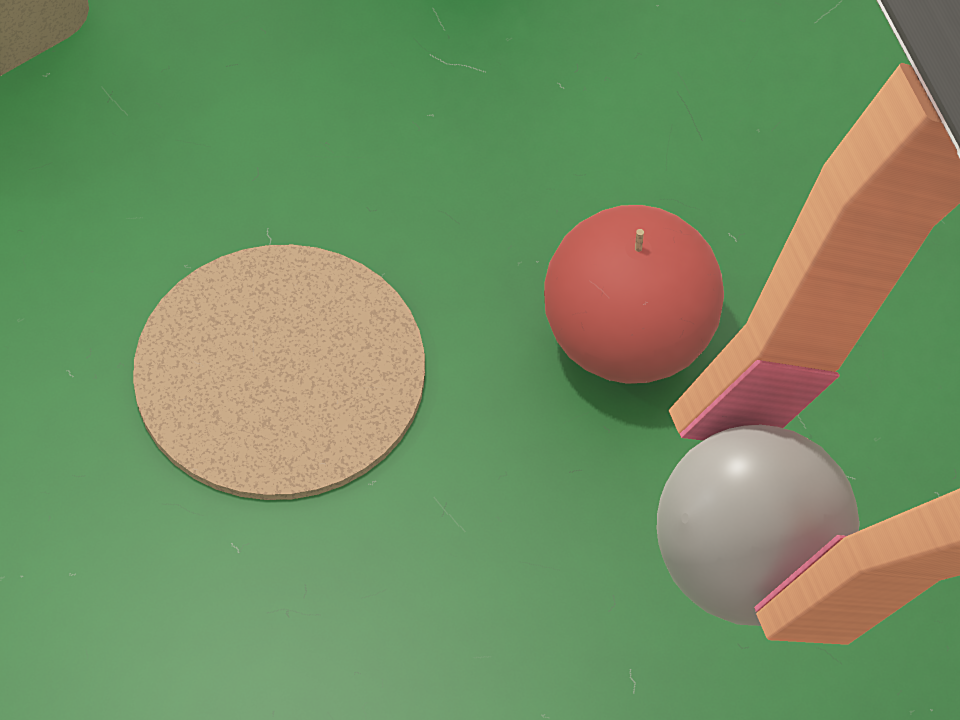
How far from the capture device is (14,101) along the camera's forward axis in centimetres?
97.5

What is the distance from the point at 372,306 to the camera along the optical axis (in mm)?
924

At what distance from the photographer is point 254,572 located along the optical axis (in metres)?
0.87

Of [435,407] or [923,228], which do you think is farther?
[435,407]

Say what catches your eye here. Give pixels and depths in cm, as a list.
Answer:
- coaster (279,372): 91.0 cm

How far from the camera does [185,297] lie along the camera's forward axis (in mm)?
925

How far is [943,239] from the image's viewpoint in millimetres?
945

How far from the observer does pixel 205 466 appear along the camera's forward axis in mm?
890

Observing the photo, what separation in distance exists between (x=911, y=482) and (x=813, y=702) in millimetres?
91

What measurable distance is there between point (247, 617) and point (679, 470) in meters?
0.38

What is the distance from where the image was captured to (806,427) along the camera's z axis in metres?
0.90

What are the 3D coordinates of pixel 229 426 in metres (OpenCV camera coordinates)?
(-0.087, 0.023, 0.898)

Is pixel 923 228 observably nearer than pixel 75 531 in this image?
Yes

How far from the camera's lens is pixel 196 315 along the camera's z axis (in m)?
0.92

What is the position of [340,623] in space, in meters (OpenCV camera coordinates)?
(-0.047, 0.088, 0.864)

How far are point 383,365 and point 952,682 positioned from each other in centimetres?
22.4

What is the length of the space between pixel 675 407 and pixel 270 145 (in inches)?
18.54

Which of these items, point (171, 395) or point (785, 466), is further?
point (171, 395)
